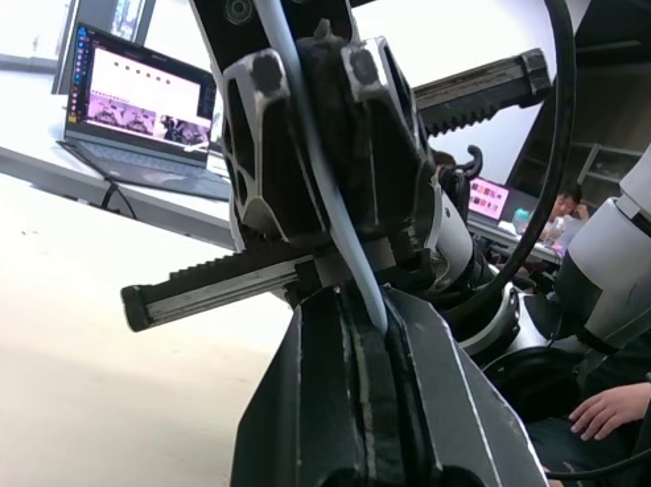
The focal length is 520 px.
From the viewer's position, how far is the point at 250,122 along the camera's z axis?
7.7cm

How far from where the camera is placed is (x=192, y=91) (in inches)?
46.07

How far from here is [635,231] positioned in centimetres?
26.2

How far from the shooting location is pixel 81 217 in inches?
22.25

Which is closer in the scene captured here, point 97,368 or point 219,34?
point 219,34

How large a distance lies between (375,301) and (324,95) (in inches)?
1.21

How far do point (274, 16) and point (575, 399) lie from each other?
1.010ft

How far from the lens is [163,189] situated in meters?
0.926

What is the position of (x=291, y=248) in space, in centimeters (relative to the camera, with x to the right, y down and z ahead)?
(-0.8, 0.1, 11.3)

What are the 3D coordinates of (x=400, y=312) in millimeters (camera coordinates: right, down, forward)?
(11, 10, 73)

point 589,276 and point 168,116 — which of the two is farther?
point 168,116

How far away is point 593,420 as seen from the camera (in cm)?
87.9

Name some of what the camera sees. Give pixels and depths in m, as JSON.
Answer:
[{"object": "laptop", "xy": [152, 99], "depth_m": 1.105}, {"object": "pale grey-blue strap", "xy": [330, 205], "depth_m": 0.077}]

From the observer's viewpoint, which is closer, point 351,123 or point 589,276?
point 351,123

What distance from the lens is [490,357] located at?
11.48 inches

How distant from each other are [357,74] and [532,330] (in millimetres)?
262

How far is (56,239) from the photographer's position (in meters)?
0.477

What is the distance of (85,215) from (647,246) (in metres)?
0.538
